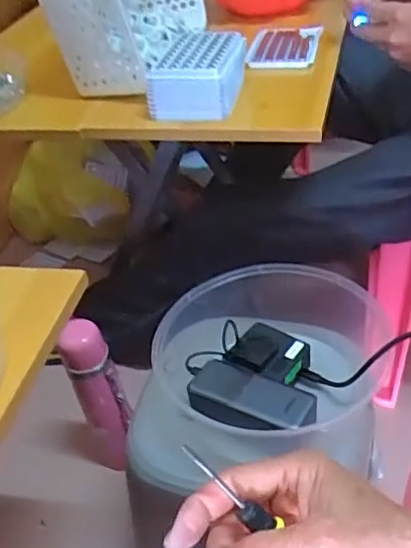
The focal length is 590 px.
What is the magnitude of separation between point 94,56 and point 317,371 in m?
0.477

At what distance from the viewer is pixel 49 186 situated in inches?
55.88

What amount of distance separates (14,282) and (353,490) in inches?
15.36

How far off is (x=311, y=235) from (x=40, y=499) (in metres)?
0.588

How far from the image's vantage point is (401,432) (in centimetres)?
97.8

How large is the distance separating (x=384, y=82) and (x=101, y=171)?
2.363 feet

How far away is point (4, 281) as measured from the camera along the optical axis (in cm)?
54.9

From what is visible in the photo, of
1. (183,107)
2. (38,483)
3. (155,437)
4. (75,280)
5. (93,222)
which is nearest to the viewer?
(75,280)

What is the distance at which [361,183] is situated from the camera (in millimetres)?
776

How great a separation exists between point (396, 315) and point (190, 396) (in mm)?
435

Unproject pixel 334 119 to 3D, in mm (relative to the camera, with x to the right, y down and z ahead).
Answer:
(236, -277, 1109)

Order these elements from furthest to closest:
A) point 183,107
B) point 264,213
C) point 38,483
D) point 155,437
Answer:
1. point 38,483
2. point 264,213
3. point 183,107
4. point 155,437

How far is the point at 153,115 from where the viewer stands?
75.2 centimetres

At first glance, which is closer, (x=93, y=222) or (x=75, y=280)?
(x=75, y=280)

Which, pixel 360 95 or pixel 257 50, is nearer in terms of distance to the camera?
pixel 257 50

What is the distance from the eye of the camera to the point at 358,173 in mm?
779

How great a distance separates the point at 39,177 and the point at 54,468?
734mm

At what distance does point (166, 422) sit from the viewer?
0.604 metres

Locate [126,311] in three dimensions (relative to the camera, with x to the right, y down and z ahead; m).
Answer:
(-0.132, 0.066, 1.001)

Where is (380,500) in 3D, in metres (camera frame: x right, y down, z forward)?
(0.079, 0.102, 0.254)

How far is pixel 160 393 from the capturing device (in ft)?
1.992

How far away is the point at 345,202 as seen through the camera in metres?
0.791

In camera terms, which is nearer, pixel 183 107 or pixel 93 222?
pixel 183 107
